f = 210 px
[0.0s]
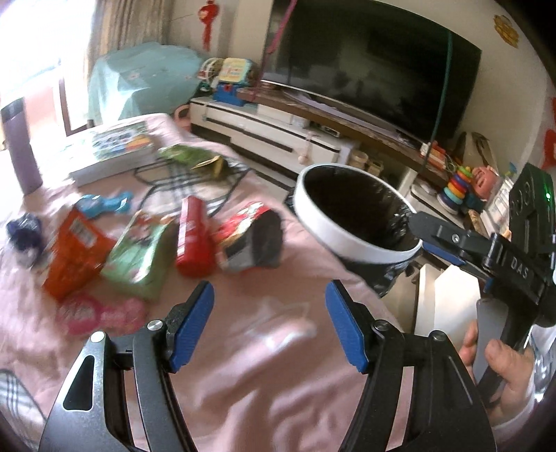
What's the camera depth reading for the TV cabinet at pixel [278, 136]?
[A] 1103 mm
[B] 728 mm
A
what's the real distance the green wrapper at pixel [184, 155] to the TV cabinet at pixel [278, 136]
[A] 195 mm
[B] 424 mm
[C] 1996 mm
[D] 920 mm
D
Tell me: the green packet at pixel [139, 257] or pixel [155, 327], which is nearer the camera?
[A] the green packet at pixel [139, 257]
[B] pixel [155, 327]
B
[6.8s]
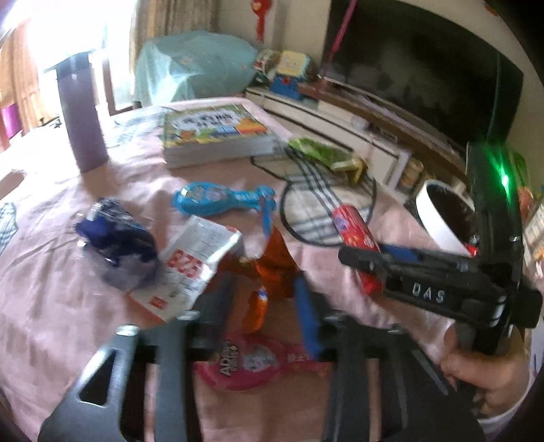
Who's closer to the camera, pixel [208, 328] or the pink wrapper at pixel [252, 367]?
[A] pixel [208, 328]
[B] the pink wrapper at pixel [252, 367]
A
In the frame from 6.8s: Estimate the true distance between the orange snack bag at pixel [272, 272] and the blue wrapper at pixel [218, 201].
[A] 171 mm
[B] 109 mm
B
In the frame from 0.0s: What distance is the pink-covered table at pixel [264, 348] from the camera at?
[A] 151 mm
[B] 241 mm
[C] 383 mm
A
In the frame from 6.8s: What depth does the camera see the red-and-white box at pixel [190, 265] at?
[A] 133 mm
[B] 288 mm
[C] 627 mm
A
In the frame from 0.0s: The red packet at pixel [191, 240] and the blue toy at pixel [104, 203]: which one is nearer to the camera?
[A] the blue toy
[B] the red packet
B
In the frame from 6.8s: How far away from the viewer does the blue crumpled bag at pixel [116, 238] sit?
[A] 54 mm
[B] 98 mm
B
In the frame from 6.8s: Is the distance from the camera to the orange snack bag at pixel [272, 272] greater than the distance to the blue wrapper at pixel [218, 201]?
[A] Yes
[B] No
B
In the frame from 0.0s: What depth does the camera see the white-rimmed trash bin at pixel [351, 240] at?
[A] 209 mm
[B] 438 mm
A
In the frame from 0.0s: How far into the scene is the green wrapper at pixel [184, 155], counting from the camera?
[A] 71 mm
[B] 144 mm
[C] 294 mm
C
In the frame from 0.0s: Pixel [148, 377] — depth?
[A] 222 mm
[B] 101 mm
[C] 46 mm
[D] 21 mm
C
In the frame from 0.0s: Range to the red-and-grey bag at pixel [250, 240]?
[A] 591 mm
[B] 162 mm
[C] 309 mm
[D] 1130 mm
B
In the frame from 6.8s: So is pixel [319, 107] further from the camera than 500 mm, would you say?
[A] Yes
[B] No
A
